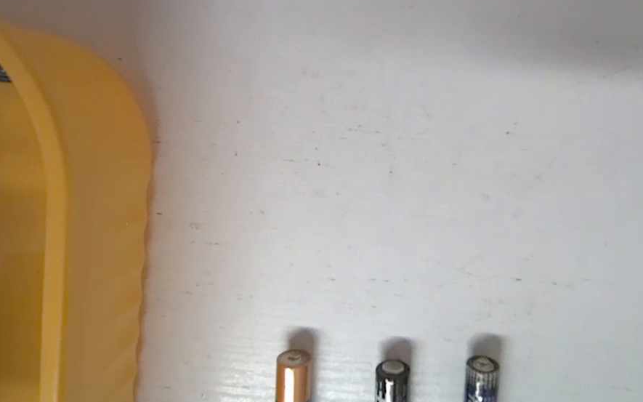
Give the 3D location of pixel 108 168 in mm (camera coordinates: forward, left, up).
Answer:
(164, 65, 10)

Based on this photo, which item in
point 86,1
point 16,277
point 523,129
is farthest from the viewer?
point 16,277

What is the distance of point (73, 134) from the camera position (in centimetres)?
14.2

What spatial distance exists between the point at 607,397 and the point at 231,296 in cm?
15.6

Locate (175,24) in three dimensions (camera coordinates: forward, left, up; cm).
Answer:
(19.4, 5.3, 6.3)

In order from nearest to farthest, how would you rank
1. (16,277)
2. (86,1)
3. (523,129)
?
(523,129) < (86,1) < (16,277)

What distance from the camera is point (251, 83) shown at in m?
0.192

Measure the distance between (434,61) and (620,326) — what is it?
0.392 feet

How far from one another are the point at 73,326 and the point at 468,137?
139 millimetres

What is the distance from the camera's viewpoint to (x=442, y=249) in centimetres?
18.7

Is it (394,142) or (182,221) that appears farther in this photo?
(182,221)

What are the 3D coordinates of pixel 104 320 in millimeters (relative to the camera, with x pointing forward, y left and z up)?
(176, 70, -37)

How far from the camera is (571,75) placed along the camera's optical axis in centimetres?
16.6

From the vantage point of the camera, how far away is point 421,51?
176 millimetres

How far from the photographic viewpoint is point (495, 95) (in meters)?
0.173

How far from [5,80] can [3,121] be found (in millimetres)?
16

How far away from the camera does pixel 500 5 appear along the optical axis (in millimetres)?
167

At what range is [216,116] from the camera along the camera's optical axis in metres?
0.197

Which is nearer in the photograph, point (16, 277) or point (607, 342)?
point (607, 342)

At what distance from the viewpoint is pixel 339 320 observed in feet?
0.659

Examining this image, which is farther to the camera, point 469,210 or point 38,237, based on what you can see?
point 38,237

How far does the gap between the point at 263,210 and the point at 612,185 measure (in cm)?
13.4

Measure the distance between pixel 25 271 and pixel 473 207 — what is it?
0.611 feet
